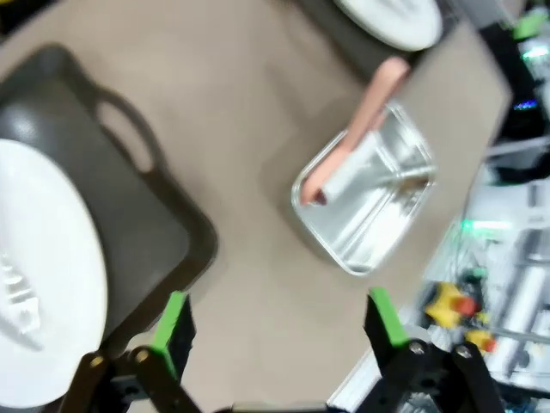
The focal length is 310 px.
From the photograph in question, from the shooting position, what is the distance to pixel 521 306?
29.77 inches

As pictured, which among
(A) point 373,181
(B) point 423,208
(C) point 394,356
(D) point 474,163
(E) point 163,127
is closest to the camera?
(C) point 394,356

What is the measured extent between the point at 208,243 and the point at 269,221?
0.070 m

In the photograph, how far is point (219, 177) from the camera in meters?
0.314

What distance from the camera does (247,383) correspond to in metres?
0.308

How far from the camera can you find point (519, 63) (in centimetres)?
103.0

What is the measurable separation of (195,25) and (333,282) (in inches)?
13.56

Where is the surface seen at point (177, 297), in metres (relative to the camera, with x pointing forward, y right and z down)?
(0.132, -0.043, 0.038)

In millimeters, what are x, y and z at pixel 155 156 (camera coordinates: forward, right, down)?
(290, -117, -54)

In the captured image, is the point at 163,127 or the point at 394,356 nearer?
the point at 394,356

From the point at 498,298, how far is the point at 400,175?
27.88 inches

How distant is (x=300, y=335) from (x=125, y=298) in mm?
195

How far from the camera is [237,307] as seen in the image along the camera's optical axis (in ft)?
1.024

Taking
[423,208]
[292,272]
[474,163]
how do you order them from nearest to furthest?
[292,272] → [423,208] → [474,163]

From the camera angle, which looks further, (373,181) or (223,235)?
(373,181)

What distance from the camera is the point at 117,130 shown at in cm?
27.7

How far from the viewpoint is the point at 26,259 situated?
224 mm

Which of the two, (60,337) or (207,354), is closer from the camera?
(60,337)

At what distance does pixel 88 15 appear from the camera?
0.866ft

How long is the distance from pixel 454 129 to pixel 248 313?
45.3 cm

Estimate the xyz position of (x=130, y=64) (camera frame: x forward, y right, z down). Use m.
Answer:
(0.284, -0.153, -0.156)

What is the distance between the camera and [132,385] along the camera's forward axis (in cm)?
8.7

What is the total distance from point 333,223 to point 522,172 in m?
2.134
